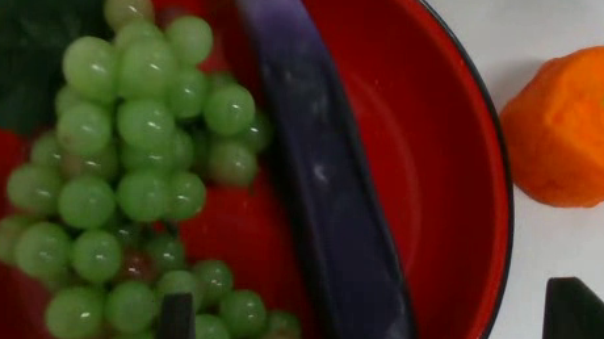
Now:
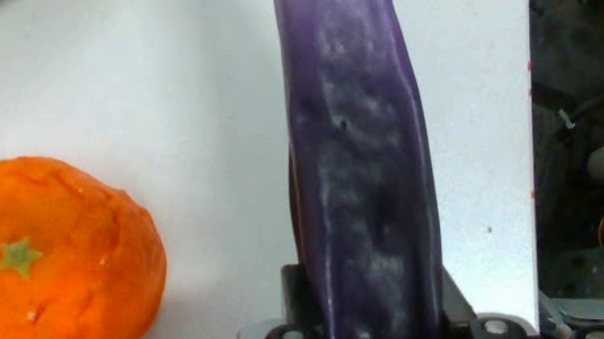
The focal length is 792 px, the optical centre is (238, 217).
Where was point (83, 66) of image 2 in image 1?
out of view
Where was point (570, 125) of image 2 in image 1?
out of view
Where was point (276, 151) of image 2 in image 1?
out of view
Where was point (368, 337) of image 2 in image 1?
out of view
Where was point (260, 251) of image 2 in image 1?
out of view
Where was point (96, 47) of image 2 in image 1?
out of view
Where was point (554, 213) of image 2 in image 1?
out of view
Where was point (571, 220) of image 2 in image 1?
out of view
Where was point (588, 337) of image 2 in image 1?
out of view
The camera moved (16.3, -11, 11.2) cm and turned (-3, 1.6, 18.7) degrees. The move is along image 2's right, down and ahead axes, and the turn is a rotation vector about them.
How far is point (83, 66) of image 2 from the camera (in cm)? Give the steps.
Same point in image 1: out of view, so can't triangulate
Estimated depth ≈ 24.4 cm
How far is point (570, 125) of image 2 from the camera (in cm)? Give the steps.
Same point in image 1: out of view, so can't triangulate
Estimated depth ≈ 64.1 cm
